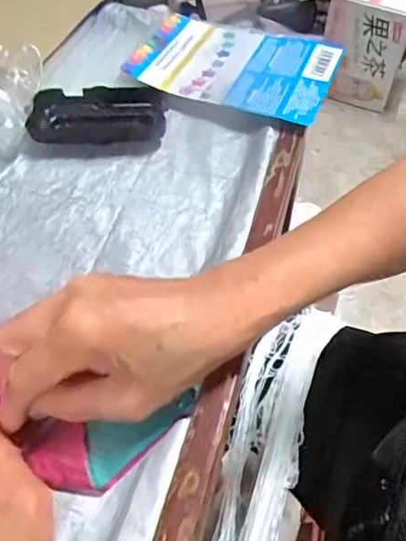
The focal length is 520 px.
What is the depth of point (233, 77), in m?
0.480
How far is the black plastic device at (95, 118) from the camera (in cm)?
44.8
